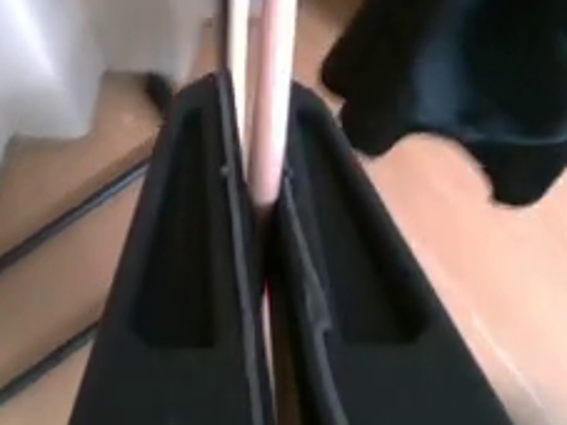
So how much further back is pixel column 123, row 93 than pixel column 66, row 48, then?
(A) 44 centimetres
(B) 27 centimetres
B
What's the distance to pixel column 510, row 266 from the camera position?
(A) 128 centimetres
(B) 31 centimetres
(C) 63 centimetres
A
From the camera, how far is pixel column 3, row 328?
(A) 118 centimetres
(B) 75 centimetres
A
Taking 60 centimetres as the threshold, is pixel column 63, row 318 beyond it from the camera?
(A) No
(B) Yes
B
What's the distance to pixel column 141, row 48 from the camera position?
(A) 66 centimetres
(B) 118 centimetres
B
